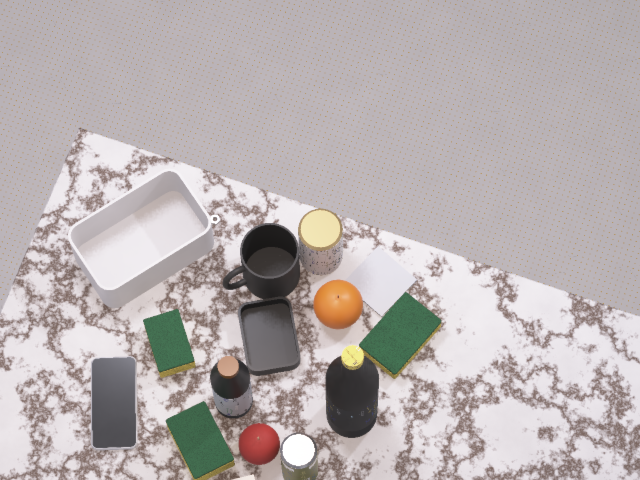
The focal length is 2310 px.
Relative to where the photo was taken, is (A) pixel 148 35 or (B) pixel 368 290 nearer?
(B) pixel 368 290

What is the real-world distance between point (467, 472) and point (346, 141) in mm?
1190

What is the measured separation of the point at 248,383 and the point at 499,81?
1.357 m

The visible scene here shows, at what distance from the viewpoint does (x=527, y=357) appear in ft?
11.321

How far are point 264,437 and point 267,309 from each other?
0.218 m

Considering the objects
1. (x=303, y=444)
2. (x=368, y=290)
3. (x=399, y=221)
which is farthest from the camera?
(x=399, y=221)

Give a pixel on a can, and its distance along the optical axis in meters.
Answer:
(320, 241), 3.385 meters

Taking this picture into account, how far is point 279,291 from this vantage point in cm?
344.9

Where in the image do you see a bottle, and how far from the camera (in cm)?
(352, 393), 321.8 cm

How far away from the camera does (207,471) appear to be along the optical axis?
3.357m

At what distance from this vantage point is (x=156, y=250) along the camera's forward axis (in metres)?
3.509

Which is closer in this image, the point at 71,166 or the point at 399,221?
the point at 71,166

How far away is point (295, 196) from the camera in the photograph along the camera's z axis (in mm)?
4408

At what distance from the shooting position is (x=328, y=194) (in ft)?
14.464

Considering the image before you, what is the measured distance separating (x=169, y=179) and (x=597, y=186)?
1.190 metres

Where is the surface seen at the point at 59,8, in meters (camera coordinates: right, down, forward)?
(-0.513, -0.456, 4.543)

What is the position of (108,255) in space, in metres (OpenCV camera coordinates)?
(-0.322, 0.024, 3.507)

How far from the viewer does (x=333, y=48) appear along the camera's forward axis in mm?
4509

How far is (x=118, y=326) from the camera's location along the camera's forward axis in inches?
136.71
